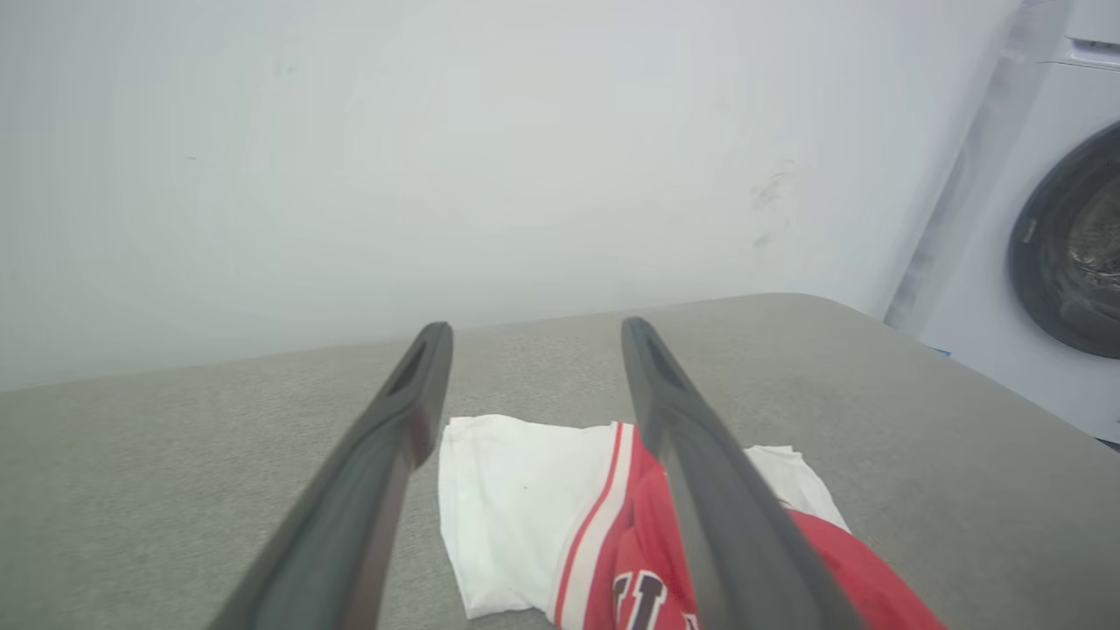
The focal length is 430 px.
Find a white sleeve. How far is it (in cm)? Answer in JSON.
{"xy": [522, 469], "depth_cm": 27.9}
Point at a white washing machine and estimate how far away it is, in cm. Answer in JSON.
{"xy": [1009, 291], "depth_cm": 100.7}
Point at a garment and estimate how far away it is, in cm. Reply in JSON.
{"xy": [557, 519], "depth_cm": 24.1}
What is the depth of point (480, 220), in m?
0.591
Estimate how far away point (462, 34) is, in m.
0.493
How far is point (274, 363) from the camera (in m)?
0.392
